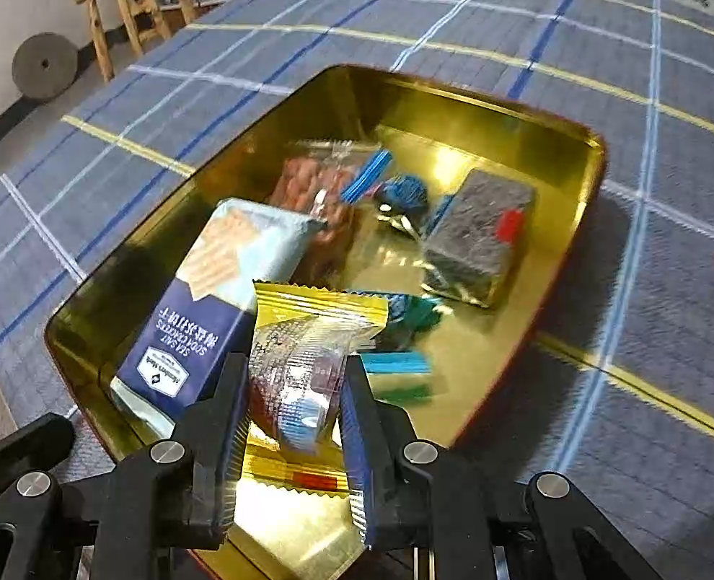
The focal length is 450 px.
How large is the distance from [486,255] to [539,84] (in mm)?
192

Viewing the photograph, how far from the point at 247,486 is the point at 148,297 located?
11.6cm

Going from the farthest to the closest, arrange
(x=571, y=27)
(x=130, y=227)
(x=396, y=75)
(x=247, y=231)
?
(x=571, y=27)
(x=130, y=227)
(x=396, y=75)
(x=247, y=231)

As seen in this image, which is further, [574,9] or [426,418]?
[574,9]

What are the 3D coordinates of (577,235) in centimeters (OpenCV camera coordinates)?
(8.6, -1.9, 15.6)

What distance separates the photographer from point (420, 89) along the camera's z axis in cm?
23.3

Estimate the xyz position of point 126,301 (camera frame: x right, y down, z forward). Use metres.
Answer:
(-0.119, 0.008, 0.210)

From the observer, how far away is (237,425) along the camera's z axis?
0.299 ft

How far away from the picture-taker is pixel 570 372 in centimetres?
17.6

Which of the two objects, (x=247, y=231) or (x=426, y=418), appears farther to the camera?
(x=247, y=231)

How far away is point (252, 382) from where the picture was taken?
11.5 centimetres

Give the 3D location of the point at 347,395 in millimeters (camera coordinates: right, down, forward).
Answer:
(-2, 25, 105)

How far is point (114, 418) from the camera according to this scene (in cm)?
17.6

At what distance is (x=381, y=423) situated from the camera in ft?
0.307

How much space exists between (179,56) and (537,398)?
1.683 feet

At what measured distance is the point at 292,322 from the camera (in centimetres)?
12.7

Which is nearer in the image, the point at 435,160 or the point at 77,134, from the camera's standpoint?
the point at 435,160

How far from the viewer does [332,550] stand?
152 millimetres

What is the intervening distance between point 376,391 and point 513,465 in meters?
0.066

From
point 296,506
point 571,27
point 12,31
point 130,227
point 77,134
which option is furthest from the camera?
point 12,31

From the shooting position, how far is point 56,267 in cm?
27.4

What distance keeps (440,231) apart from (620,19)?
37.2 cm

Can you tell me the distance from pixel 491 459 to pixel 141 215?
0.268 meters
